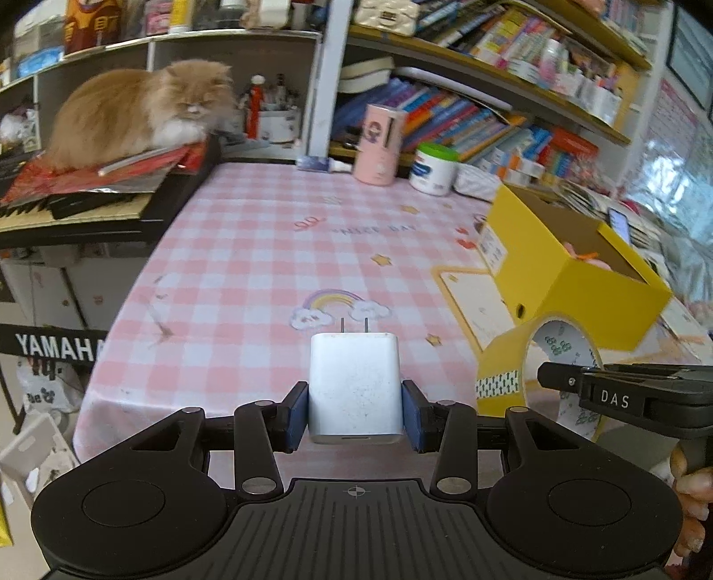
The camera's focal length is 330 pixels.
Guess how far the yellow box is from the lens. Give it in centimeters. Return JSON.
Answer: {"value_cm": 34.7}
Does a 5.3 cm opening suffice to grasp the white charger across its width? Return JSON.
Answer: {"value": true}
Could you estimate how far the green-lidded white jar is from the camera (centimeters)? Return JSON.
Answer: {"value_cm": 64.3}
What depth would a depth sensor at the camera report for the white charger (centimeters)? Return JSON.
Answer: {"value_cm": 14.0}
